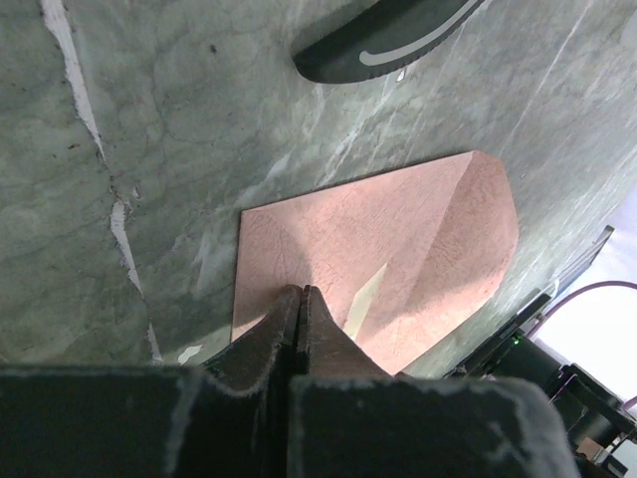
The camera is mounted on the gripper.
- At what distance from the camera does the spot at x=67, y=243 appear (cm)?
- Estimated at 8.7 centimetres.
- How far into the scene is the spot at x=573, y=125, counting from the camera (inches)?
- I'd estimate 9.8 inches.
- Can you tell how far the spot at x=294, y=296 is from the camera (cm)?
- Estimated at 12.7 centimetres.
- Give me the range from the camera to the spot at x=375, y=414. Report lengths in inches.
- About 1.3 inches from the camera.
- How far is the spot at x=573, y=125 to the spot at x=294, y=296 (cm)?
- Estimated: 21.6 centimetres.
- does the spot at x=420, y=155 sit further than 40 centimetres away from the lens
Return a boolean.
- false
